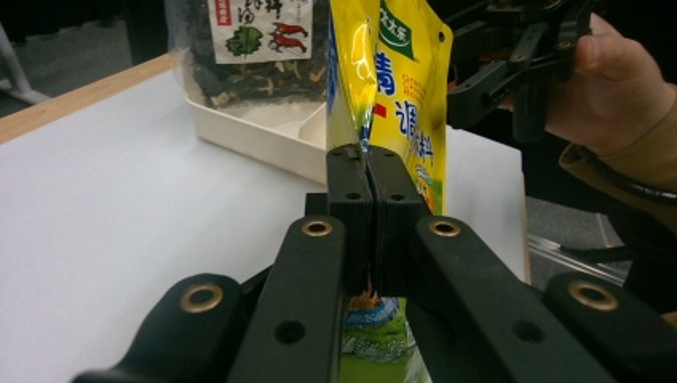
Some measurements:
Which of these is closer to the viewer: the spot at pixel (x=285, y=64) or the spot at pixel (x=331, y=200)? The spot at pixel (x=331, y=200).
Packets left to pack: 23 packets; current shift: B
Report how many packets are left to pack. There are 23 packets left to pack.
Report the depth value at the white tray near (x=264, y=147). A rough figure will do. ~35 cm.
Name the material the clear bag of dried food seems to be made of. Clear plastic
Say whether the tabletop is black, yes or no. No, it is white.
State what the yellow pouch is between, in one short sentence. The yellow pouch is between the jaws of the black gripper.
